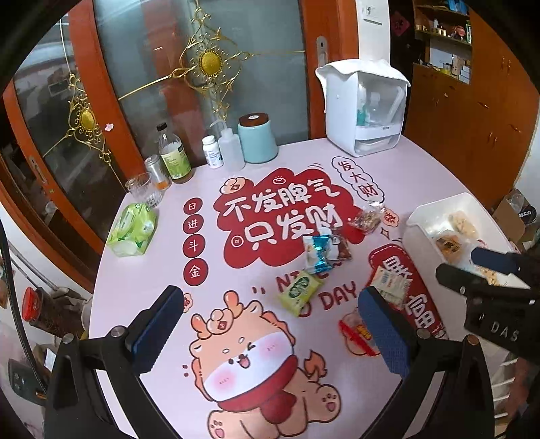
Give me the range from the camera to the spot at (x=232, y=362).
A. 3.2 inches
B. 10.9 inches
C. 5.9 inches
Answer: B
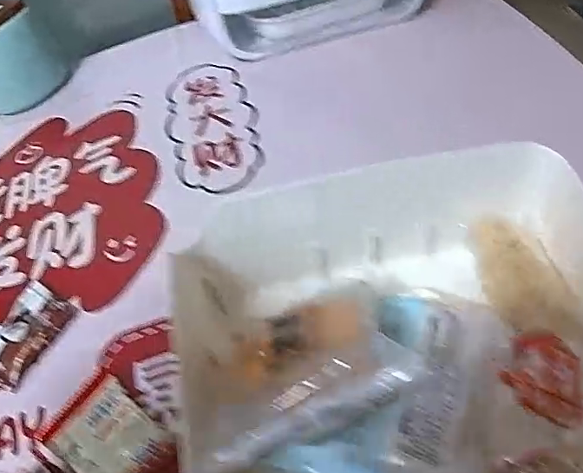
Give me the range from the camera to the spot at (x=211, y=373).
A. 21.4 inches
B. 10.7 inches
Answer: B
